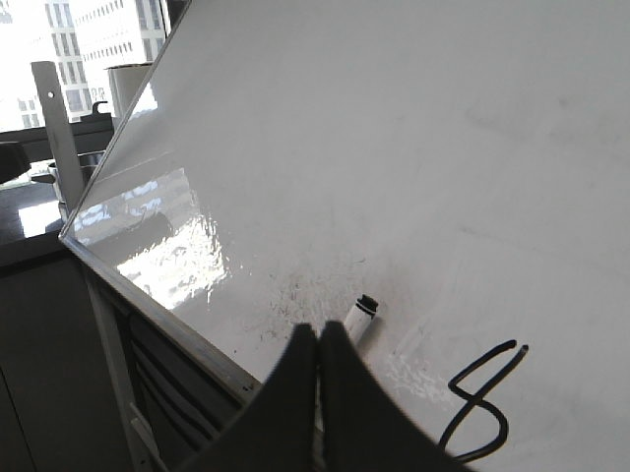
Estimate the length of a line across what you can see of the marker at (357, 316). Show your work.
Physical size: about 1.9 cm
Edges: (348, 311), (370, 325)
Size in pixels = sqrt((370 - 348)^2 + (325 - 311)^2) = 26 px
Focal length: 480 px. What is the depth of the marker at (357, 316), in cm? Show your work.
Distance from the camera = focal length * physical size / size in pixels = 480 * 1.9 / 26 = 35.1 cm
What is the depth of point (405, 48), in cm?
43.5
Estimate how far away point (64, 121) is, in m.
0.88
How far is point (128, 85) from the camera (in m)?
1.24
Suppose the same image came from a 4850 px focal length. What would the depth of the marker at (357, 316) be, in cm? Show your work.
Distance from the camera = focal length * physical size / size in pixels = 4850 * 1.9 / 26 = 354.4 cm
